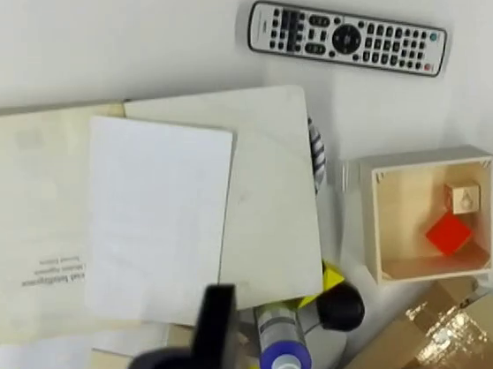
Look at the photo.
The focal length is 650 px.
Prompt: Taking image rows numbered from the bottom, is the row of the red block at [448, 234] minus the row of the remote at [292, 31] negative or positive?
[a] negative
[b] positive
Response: [a] negative

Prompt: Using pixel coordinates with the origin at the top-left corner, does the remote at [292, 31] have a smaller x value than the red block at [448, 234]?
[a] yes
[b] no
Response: [a] yes

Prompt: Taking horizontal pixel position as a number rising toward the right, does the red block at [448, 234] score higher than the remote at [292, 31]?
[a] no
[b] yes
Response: [b] yes

